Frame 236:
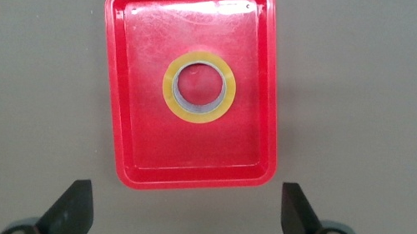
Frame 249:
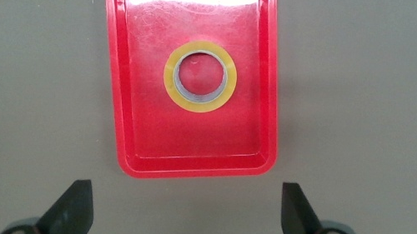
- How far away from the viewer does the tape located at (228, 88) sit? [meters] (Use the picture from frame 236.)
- It's 0.495 meters away.
